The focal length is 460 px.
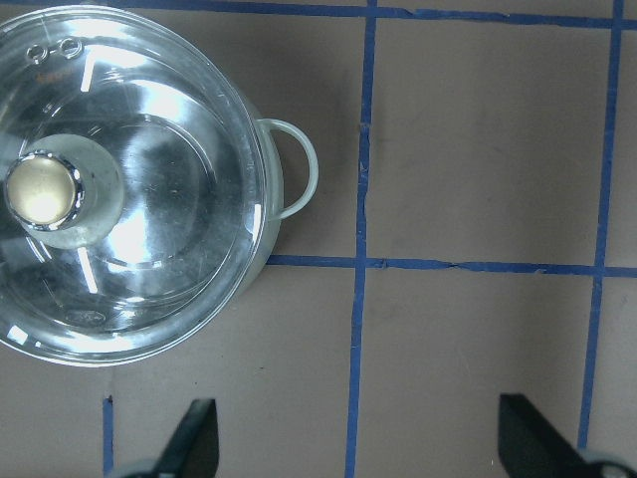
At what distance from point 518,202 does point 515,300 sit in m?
0.097

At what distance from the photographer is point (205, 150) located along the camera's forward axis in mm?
396

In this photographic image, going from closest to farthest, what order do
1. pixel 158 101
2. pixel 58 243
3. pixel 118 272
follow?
pixel 58 243, pixel 158 101, pixel 118 272

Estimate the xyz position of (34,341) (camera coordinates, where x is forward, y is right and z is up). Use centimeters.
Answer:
(32.4, -20.5, -7.4)

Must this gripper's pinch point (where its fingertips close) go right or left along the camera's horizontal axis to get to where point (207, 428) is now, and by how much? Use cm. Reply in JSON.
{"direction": "left", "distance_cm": 4.4}

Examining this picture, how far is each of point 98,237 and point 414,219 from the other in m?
0.283

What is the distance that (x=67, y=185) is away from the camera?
10.09 inches

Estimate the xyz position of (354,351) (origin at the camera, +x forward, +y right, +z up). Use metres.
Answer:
(0.460, 0.030, -0.115)

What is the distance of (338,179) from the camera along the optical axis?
0.447 meters

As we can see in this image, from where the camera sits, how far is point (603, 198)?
451 millimetres

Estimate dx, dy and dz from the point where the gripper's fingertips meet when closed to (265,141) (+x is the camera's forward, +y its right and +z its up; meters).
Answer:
(0.167, -0.053, 0.127)

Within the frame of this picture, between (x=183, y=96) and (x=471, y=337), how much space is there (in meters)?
0.349

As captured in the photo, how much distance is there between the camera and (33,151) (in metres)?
0.258

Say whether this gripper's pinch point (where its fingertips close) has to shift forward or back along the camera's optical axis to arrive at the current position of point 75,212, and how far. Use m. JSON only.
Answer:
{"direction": "forward", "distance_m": 0.101}

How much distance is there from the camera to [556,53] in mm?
440

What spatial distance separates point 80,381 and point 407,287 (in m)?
0.340

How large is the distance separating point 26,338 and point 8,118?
0.165m

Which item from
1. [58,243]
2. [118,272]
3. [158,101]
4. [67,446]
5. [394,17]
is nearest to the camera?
[58,243]

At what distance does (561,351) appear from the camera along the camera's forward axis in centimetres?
46.3

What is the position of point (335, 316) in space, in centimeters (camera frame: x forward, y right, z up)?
(45.7, 1.1, -7.9)

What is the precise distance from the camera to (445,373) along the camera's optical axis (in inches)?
18.22

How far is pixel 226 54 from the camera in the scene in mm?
436

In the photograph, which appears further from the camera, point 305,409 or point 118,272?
point 305,409

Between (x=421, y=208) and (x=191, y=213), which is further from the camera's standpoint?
(x=421, y=208)

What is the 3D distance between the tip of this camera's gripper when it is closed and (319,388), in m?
0.317

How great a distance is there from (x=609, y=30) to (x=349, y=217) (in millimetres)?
308

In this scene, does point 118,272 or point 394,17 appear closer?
point 118,272
